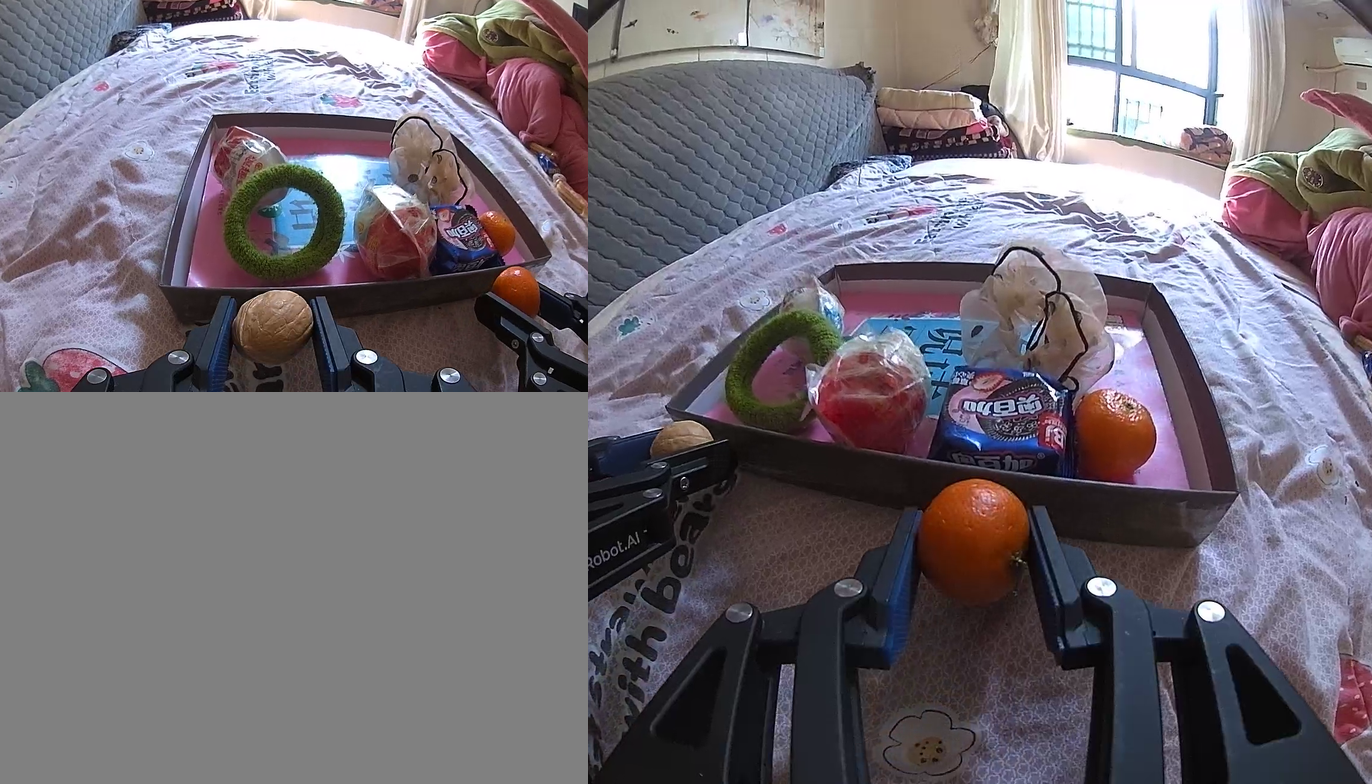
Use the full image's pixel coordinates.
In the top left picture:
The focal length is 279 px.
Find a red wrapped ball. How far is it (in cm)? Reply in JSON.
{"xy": [397, 235], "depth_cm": 13.9}
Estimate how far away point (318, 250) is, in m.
0.170
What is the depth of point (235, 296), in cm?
13.7
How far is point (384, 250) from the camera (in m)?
0.145
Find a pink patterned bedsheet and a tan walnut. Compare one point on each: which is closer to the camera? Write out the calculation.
Pink patterned bedsheet: at (55, 203), depth ≈ 21.0 cm
Tan walnut: at (272, 326), depth ≈ 9.7 cm
Depths: 9.7 < 21.0
Closer to the camera: tan walnut
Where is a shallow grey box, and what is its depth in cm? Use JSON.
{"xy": [370, 293], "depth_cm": 14.3}
